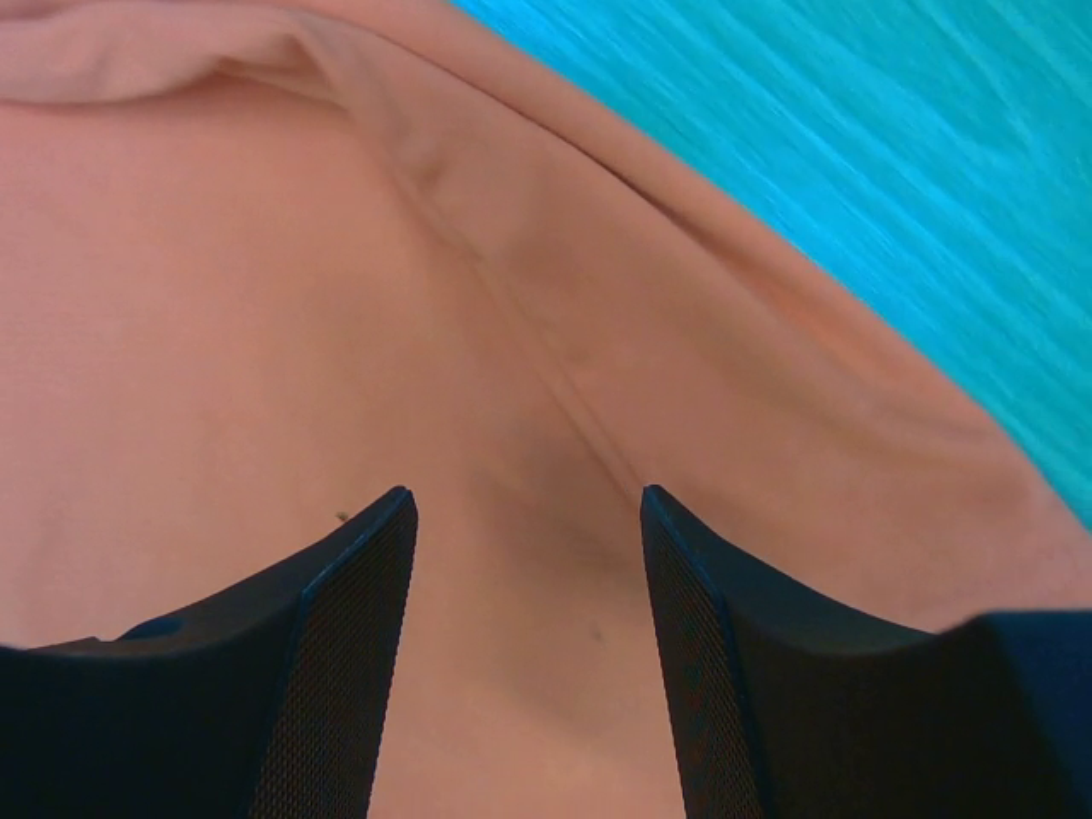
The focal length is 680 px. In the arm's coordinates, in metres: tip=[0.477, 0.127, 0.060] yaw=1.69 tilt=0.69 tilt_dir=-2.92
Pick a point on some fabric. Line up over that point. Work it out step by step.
Fabric: pixel (331, 255)
Where the gripper would land: (540, 463)
Offset right in the image ≈ -0.054 m
Offset up in the image ≈ 0.056 m
Image right, in the arm's axes = (cos(yaw), sin(yaw)) = (cos(1.69), sin(1.69)) = (-0.119, 0.993)
Image up, in the arm's axes = (-sin(yaw), cos(yaw)) = (-0.993, -0.119)
Move = offset right * image right + offset up * image up = -0.054 * (-0.119, 0.993) + 0.056 * (-0.993, -0.119) = (-0.049, -0.060) m
Goal = tip + move = (0.477, 0.127) + (-0.049, -0.060) = (0.428, 0.067) m
Distance to move = sqrt((-0.049)^2 + (-0.060)^2) = 0.077 m
Lined up to begin with (within 0.02 m)? 0.077 >= 0.02, so no
